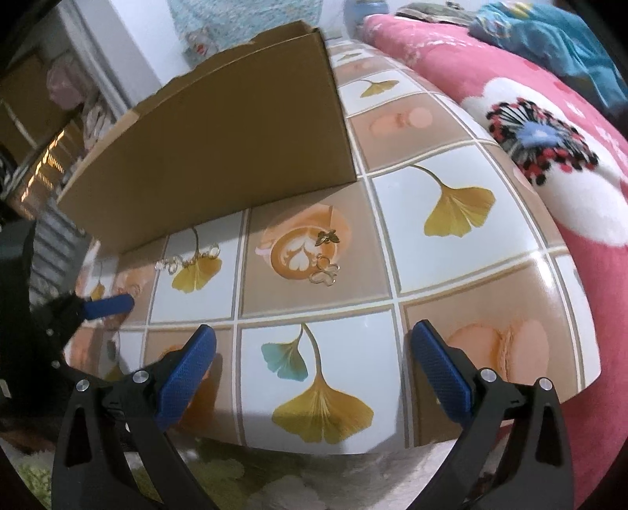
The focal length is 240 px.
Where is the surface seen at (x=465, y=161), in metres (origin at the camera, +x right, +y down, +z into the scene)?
(0.106, -0.068, 0.132)

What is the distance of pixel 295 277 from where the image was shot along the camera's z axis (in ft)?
0.488

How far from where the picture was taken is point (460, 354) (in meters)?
0.077

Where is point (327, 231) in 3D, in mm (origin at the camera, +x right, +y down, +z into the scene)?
(11, -18, 158)

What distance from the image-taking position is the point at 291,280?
14.9 centimetres

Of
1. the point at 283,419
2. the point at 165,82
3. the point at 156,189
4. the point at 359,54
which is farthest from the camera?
the point at 165,82

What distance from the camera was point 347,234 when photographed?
0.499ft

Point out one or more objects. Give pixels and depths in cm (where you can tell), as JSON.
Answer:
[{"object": "cardboard box", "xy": [220, 153], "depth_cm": 14.0}, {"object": "stud", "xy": [327, 237], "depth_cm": 15.6}, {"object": "pink floral blanket", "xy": [550, 137]}, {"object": "butterfly", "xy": [323, 272], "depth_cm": 14.5}]

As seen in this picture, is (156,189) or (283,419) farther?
(156,189)

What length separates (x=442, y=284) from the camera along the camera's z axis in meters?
0.111

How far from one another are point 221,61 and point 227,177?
0.227m

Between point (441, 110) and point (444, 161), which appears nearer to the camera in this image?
point (444, 161)

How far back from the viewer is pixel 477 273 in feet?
0.338

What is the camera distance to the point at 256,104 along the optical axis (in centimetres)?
11.2

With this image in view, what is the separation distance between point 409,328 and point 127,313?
0.243 m

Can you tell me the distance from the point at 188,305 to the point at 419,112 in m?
0.256

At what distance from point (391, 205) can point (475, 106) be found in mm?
179

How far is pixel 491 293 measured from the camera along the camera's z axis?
0.096m
